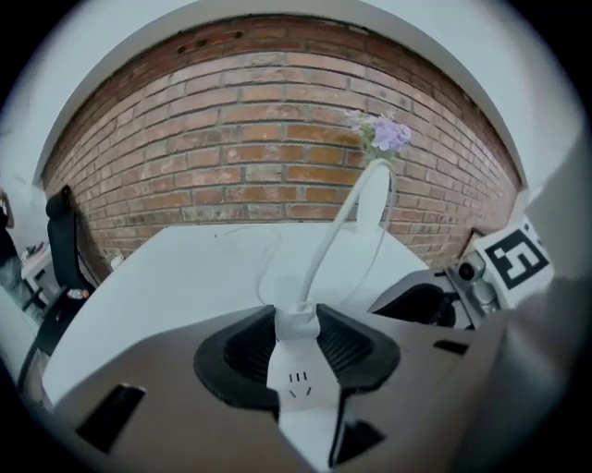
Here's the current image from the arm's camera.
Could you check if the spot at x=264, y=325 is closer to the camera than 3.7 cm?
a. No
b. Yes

a

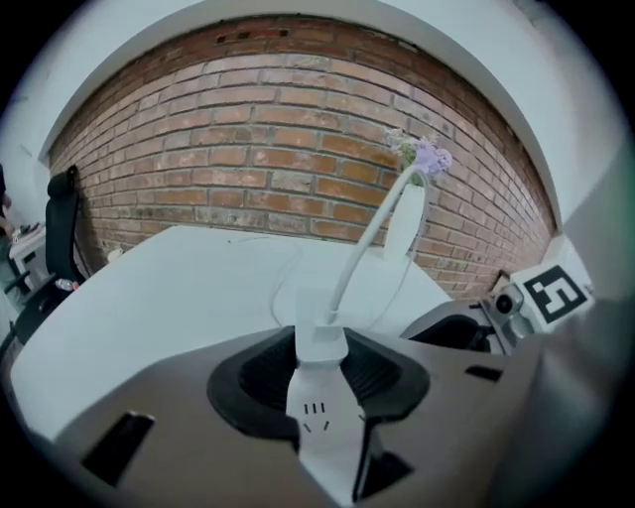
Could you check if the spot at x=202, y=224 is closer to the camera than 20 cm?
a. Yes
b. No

b

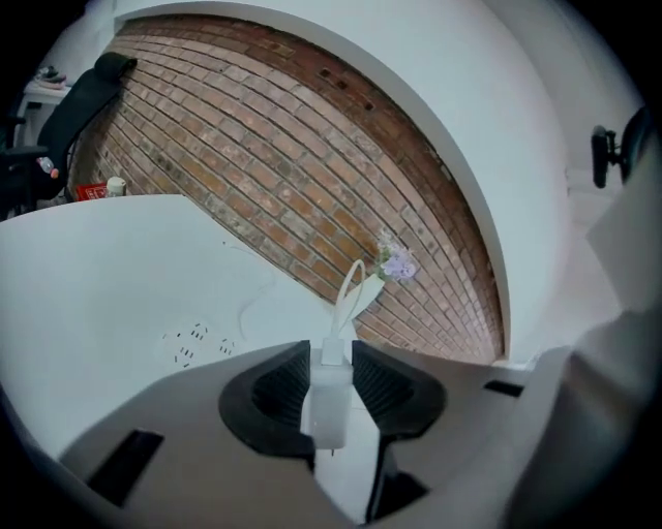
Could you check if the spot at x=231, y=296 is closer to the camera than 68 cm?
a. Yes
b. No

a

